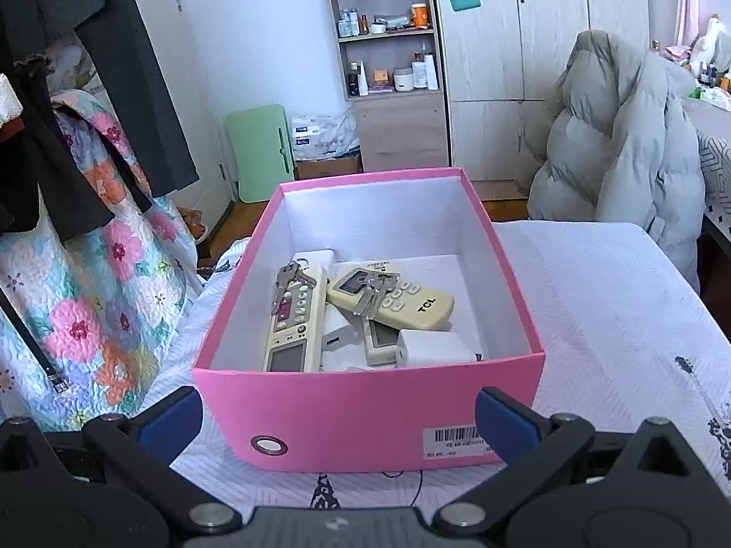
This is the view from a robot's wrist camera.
Quick one: the white remote @ x=295, y=331 or the grey puffer jacket, which is farther out from the camera?
Answer:
the grey puffer jacket
the pink box how wide
Answer:
8.2 inches
depth of the pink box
Answer:
9.6 inches
Range to the floral quilt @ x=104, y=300?
Answer:
40.1 inches
